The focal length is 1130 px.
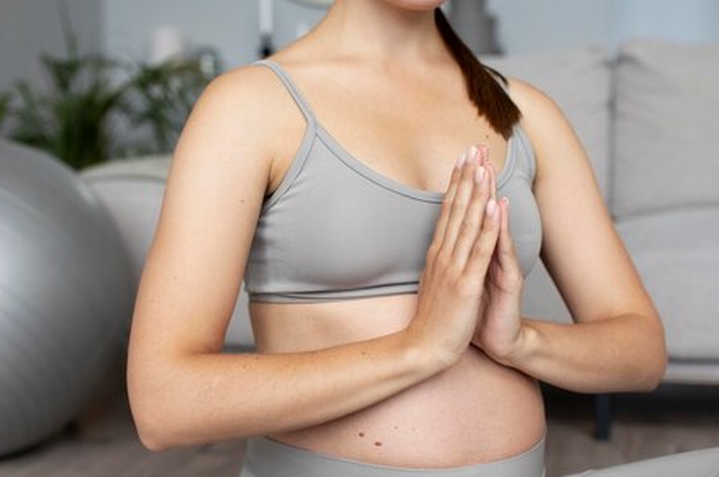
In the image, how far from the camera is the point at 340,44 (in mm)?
1201

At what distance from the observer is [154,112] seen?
395cm

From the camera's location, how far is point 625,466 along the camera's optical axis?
3.81ft

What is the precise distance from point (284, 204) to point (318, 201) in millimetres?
33

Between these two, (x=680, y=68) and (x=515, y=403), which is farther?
(x=680, y=68)

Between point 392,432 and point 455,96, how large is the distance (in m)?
0.40

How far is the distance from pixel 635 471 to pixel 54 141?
3.06 meters

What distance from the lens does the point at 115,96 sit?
3798 mm

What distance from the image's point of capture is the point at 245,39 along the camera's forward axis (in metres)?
5.39

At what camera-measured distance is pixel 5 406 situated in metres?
2.17

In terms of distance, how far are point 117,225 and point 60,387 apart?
0.50m

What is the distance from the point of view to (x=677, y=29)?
4912mm

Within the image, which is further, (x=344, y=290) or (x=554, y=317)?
(x=554, y=317)

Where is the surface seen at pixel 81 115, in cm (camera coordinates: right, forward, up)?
(-94, 380, 42)

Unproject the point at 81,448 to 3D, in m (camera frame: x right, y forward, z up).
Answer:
(-0.61, 2.45, -0.46)

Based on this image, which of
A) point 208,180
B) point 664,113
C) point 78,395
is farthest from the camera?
point 664,113

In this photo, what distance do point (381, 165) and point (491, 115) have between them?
0.60 feet

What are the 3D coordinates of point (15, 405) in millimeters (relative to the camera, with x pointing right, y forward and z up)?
(-668, 2173, -324)

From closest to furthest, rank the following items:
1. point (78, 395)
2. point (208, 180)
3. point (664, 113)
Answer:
point (208, 180) → point (78, 395) → point (664, 113)

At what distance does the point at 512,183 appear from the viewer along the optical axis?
1153 millimetres

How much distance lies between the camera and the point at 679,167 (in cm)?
301

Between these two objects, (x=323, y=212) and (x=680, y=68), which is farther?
(x=680, y=68)

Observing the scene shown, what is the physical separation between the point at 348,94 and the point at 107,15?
4586mm
